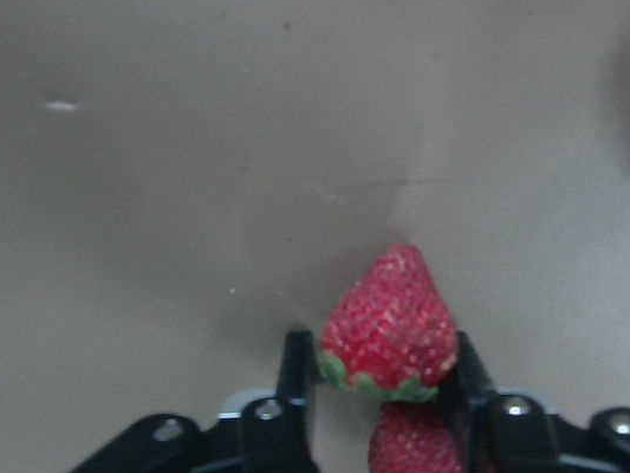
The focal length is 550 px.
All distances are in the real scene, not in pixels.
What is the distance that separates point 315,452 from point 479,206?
0.093 meters

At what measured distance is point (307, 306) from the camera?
0.144 metres

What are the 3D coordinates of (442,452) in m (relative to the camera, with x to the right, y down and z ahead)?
(0.032, 0.055, 0.140)

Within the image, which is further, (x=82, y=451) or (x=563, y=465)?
(x=82, y=451)

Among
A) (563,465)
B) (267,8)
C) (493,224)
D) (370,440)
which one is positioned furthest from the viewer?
(370,440)

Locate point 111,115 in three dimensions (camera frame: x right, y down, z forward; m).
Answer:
(-0.043, -0.026, 0.118)

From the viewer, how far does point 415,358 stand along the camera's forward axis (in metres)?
0.122

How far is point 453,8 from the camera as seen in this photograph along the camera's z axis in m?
0.108

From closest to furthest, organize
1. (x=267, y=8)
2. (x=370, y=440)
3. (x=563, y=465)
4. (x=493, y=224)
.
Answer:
(x=563, y=465) → (x=267, y=8) → (x=493, y=224) → (x=370, y=440)

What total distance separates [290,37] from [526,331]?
0.099 meters

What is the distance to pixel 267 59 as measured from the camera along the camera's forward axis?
11.3 cm

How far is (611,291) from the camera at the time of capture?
143 millimetres

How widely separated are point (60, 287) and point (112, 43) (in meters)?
0.063

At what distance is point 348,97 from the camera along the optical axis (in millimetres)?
117

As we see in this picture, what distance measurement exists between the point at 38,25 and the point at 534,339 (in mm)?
140

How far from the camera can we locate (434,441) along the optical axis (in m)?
0.141

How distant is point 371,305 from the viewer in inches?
4.89

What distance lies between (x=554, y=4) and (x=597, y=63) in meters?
0.016

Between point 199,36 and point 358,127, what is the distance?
37 mm

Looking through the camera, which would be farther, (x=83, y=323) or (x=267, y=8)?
(x=83, y=323)

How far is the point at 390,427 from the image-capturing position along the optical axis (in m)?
0.146

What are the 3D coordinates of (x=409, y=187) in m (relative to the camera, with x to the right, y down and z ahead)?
(0.022, -0.011, 0.127)

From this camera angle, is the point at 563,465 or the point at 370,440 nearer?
the point at 563,465
